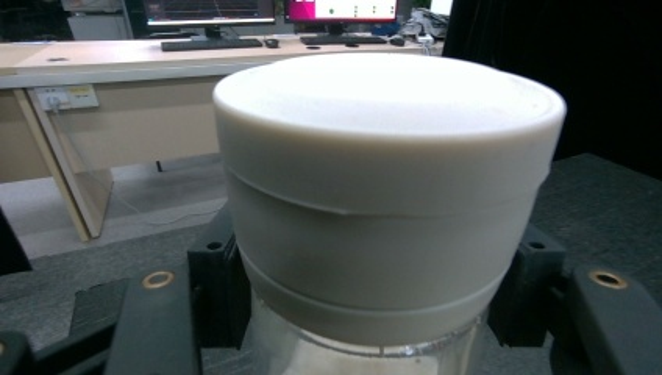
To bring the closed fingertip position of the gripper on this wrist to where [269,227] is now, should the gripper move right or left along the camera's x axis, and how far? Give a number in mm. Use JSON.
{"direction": "left", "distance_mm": 20}

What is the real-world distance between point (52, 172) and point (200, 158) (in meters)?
0.940

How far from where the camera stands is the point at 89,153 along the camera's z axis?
1343 mm

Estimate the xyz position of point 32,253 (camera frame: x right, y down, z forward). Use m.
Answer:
(-1.252, 0.277, 1.408)

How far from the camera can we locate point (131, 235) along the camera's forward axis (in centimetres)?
153.9

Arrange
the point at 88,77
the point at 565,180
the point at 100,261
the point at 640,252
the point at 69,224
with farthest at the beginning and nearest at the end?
the point at 69,224
the point at 100,261
the point at 88,77
the point at 565,180
the point at 640,252

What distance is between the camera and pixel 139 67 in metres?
1.244

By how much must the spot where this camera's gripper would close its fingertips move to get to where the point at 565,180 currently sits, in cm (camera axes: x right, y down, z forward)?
(22.2, -1.5, 21.7)

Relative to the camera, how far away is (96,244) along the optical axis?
1476mm

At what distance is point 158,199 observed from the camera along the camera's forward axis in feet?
5.884

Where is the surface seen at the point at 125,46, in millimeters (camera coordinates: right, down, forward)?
(-917, -633, 1503)

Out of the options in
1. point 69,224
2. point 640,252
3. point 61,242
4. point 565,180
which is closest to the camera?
point 640,252

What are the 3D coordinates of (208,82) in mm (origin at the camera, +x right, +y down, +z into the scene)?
(-498, -430, 1375)

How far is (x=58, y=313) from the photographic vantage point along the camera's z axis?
3.767ft

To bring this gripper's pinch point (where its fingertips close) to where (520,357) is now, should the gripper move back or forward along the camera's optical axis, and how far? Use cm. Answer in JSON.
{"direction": "forward", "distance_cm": 5.7}

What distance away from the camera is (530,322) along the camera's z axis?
0.075 m

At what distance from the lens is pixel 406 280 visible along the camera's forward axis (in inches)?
2.08

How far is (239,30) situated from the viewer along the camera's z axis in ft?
5.724

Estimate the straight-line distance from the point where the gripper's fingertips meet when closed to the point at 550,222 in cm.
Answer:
22.9

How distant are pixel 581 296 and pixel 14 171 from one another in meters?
1.719

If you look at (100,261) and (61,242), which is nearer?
(100,261)

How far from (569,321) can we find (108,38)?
4.607 m

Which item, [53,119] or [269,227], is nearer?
[269,227]

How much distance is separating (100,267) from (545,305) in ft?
5.264

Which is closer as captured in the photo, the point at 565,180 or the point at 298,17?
the point at 565,180

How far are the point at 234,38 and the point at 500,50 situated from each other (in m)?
1.198

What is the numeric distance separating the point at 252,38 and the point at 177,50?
1.417 feet
